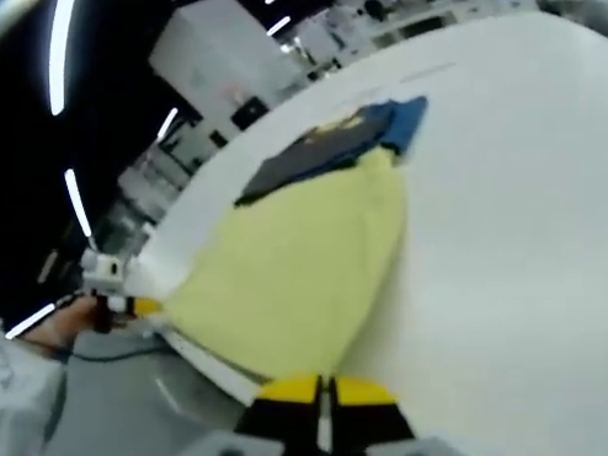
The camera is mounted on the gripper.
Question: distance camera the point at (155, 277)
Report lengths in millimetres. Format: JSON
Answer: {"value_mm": 656}

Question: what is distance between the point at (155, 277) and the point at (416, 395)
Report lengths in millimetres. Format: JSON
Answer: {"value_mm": 742}

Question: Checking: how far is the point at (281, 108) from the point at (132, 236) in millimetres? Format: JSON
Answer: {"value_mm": 5548}

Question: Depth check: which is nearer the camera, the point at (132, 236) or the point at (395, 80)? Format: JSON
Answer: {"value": "point at (395, 80)"}

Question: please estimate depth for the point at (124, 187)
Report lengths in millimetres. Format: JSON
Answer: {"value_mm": 4952}

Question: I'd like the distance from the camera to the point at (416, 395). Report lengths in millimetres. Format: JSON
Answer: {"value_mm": 103}

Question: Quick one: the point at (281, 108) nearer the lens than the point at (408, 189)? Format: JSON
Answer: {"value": false}

